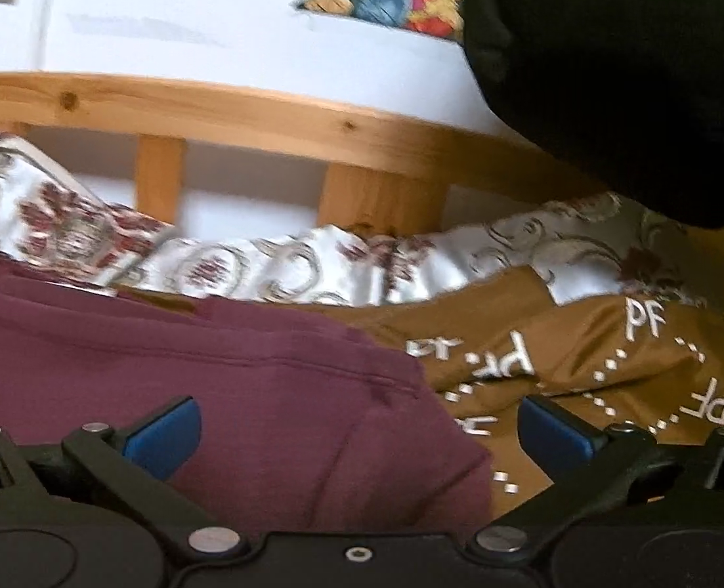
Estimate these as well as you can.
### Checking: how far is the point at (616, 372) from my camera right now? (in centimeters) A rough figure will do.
24

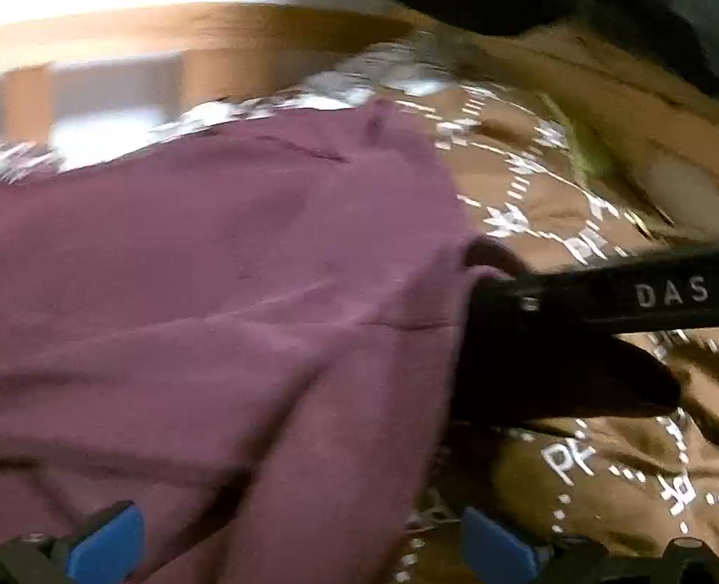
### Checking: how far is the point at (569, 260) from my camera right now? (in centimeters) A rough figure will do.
39

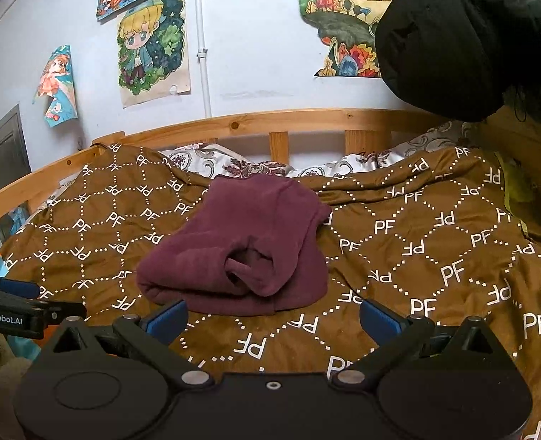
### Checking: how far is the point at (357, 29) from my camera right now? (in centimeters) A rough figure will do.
54

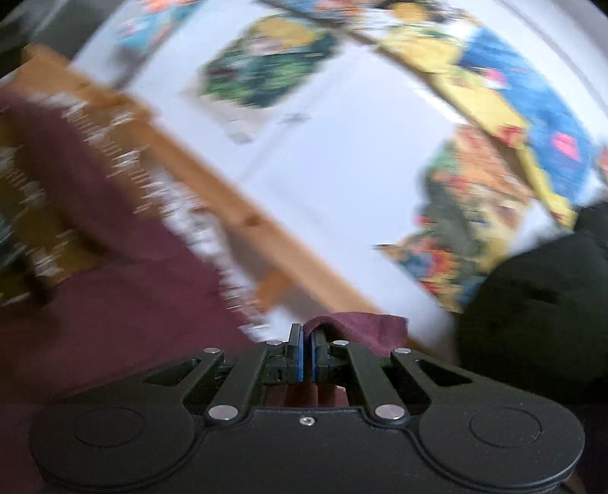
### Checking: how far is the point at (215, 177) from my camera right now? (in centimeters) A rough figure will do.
51

